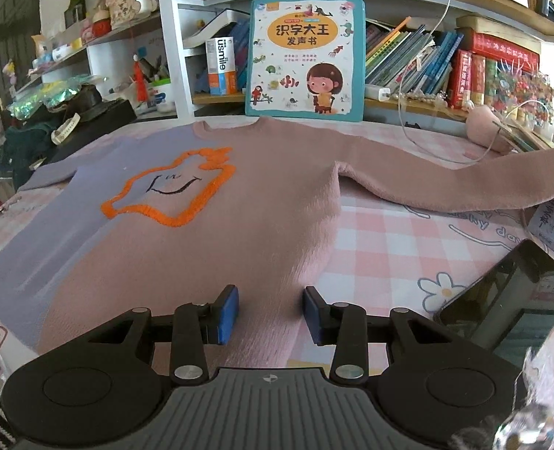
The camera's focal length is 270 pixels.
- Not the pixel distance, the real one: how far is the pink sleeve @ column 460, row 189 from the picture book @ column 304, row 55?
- 15.3 inches
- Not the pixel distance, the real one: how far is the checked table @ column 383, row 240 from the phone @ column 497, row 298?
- 4.1 inches
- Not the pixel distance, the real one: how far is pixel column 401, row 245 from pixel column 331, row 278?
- 2.7 inches
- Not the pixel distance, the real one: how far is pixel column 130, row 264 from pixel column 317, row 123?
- 15.9 inches
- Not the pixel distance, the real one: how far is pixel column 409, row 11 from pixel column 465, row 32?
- 5.9 inches
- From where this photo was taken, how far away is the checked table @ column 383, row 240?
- 8.2 inches
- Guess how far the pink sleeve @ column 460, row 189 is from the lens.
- 9.8 inches
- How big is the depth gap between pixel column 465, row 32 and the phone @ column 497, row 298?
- 9.4 inches
